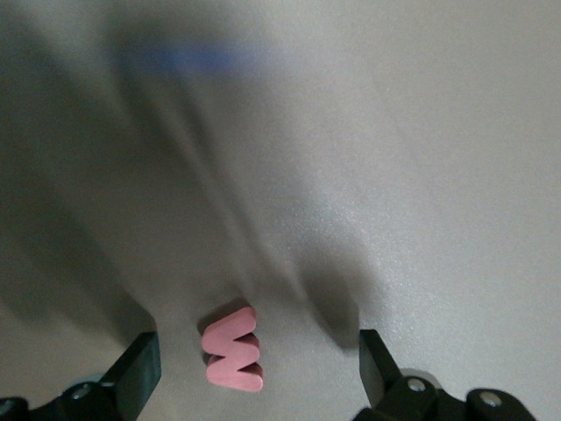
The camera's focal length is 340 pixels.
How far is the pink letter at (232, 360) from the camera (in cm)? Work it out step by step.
Physical size ≈ 3.3 cm
Opposite edges: (226, 316), (236, 389)
Size in pixels = sqrt((236 - 226)^2 + (389 - 316)^2) = 74 px
Depth = focal length * physical size / size in pixels = 340 * 3.3 / 74 = 15.2 cm
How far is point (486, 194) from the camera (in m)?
0.152
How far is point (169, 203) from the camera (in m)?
0.145
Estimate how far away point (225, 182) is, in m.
0.145
